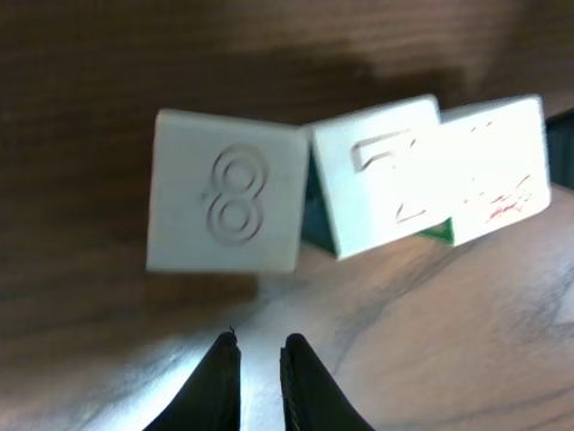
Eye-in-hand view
range to point 282,36: 4 inches.
camera depth of point 337,167: 3 inches.
more distant: point 451,383 or point 331,32: Point 451,383.
